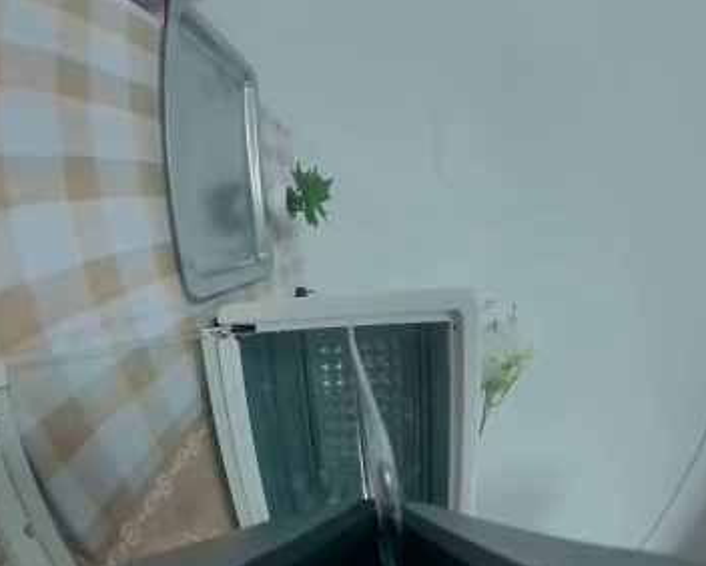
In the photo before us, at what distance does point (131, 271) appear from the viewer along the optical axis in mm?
209

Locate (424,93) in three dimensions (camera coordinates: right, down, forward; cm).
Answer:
(13.9, -39.7, 59.4)

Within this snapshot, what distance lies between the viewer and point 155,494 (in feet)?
0.584

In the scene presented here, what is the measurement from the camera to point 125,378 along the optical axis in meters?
0.185

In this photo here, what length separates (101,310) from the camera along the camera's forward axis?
175mm

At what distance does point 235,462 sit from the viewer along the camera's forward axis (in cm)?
26.2

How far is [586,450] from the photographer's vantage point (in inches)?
25.78

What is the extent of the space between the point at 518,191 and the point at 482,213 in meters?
0.094

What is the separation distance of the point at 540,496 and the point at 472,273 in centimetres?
75.3

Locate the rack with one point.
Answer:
(378, 438)

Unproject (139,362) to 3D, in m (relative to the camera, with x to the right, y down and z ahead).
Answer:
(-0.164, 0.054, 0.202)

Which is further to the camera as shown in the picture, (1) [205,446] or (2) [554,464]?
(2) [554,464]

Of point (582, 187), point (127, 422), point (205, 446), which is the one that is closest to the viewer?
point (127, 422)

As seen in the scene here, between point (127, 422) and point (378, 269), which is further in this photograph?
point (378, 269)

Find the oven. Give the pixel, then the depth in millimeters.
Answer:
(333, 408), 498 millimeters

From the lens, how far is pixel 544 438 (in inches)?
26.19

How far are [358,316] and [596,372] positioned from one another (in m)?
0.742

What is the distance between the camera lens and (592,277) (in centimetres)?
59.8

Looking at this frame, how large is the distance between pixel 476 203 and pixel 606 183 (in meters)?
0.319
